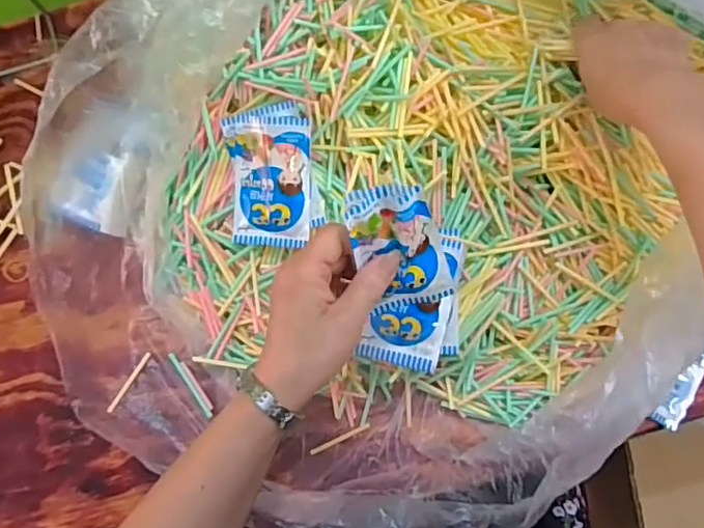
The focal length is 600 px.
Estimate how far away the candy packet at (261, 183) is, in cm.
49.3
